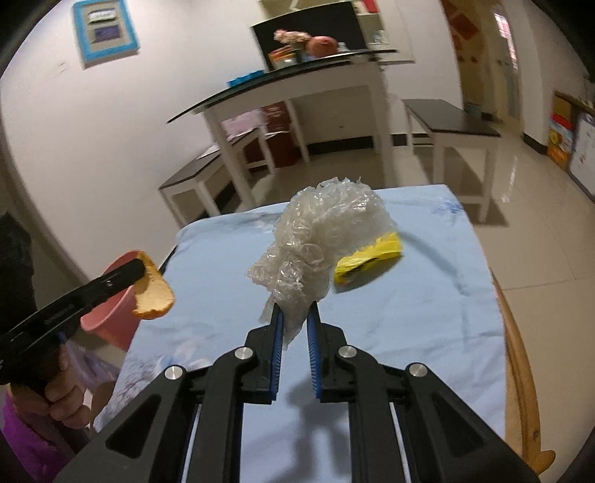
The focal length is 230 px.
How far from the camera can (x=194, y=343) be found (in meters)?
0.251

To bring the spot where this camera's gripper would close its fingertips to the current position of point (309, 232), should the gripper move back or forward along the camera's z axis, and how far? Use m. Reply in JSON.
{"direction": "back", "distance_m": 0.031}

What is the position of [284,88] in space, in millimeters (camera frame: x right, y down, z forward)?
(-37, -528, 599)

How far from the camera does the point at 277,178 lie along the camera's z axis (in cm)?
173.5

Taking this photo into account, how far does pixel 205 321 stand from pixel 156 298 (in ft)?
0.400

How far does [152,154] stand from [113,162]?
27.3cm

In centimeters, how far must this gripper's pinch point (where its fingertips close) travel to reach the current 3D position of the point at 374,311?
12.0

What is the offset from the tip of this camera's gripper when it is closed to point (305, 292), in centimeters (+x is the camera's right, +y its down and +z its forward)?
(0.3, -1.8, -2.6)

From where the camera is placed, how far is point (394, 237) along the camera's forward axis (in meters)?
0.260

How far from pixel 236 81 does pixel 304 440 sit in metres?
2.106

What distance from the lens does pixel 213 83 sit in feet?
4.678

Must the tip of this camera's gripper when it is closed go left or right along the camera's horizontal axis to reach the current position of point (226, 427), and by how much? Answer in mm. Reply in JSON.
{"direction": "left", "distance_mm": 19}

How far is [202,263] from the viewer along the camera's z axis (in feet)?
1.195

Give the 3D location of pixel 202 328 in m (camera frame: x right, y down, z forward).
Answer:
(-0.120, 0.099, 0.266)

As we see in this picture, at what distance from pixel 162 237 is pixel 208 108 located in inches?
30.81

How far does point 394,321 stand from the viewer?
7.90 inches

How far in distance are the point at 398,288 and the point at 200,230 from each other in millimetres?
372

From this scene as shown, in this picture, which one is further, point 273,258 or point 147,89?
point 147,89

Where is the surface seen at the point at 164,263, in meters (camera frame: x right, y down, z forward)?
(-0.742, 0.067, 1.143)

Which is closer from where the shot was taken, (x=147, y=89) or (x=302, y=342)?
(x=302, y=342)

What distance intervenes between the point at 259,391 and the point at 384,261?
23.0 centimetres

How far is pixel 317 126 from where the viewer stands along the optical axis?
66.81 inches

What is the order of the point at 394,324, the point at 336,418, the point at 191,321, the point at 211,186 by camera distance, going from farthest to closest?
1. the point at 211,186
2. the point at 191,321
3. the point at 394,324
4. the point at 336,418

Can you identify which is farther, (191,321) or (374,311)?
(191,321)

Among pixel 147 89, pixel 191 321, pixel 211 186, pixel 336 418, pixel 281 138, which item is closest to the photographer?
pixel 336 418

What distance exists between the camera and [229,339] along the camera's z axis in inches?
9.63

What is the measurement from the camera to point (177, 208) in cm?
120.6
